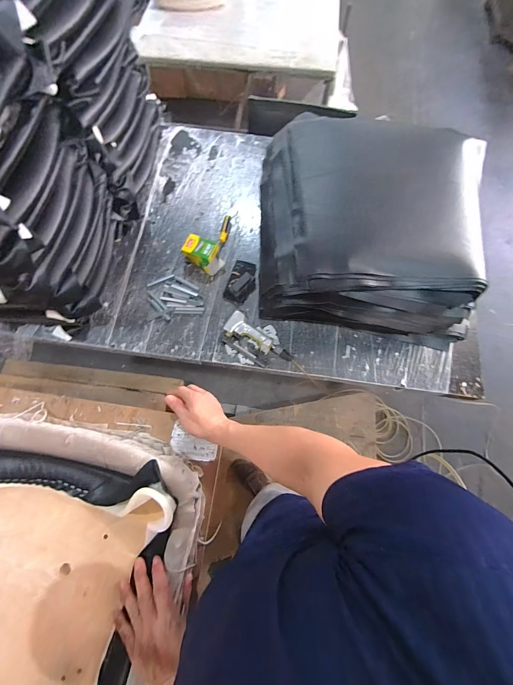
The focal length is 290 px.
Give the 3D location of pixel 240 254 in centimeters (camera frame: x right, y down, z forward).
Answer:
(-6.3, -33.8, 113.0)

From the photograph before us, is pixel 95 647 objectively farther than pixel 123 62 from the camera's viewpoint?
No

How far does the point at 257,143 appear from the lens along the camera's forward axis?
1289 mm

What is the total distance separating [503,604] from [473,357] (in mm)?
1057

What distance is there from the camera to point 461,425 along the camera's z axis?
1617mm

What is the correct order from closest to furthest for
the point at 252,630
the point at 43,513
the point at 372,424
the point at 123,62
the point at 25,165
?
the point at 252,630 → the point at 43,513 → the point at 25,165 → the point at 123,62 → the point at 372,424

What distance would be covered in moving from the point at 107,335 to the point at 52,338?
19.1 cm

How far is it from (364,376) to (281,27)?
2.342m

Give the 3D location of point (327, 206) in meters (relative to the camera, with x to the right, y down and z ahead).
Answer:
(0.197, -0.381, 0.822)

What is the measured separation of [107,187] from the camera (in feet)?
3.407

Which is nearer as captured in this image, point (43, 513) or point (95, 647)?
point (95, 647)

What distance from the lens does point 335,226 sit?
2.609ft

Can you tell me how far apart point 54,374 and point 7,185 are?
4.315 ft

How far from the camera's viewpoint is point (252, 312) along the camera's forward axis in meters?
1.045

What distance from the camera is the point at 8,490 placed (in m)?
0.542

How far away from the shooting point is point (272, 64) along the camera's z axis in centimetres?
163.4

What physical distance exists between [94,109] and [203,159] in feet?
1.530

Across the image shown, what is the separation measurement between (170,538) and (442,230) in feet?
3.101

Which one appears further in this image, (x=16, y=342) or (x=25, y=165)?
(x=16, y=342)

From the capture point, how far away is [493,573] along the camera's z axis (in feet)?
0.504

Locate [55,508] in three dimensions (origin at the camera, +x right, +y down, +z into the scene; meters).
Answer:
(-0.361, 0.299, 0.530)

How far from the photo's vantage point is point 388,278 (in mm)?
761

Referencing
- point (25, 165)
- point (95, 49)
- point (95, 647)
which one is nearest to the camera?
point (95, 647)
